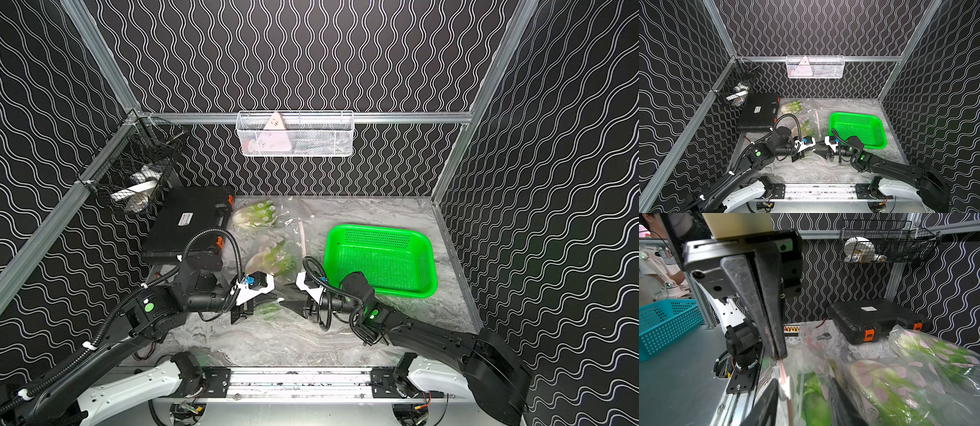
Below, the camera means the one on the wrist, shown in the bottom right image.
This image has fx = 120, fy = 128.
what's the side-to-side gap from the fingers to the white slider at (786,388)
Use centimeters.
Left by 1.3 cm
